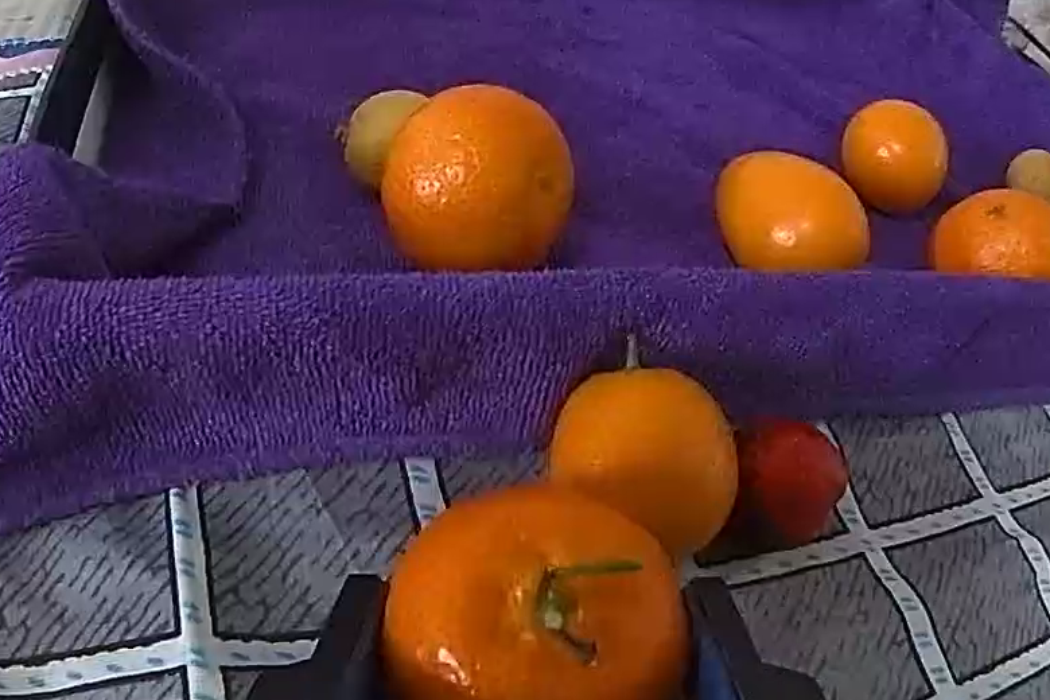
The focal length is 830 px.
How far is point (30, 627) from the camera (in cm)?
10.8
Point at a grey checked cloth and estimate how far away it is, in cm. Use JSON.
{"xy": [1021, 640], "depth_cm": 14.4}
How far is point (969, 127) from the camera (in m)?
0.282
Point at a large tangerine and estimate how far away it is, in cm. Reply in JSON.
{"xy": [536, 640], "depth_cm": 9.3}
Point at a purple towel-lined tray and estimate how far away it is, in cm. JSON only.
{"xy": [307, 330], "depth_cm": 11.7}
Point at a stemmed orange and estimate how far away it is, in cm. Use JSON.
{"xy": [644, 458], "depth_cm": 12.5}
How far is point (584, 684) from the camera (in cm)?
9.2
